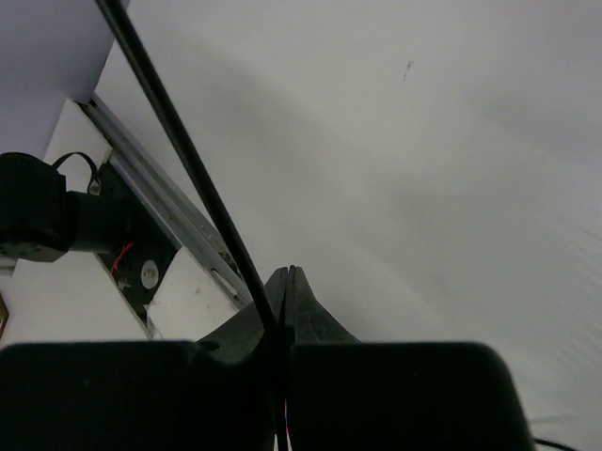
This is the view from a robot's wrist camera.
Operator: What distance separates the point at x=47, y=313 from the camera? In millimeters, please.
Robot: around 529 millimeters
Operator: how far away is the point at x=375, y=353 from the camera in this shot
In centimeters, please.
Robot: around 3.3 centimeters
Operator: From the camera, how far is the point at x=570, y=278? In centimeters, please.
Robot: around 17.9 centimeters
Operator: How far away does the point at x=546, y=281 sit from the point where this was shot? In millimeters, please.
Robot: around 184 millimeters
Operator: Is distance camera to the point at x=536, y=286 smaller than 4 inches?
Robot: no
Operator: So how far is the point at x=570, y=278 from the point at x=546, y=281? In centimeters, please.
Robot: around 1.0 centimeters
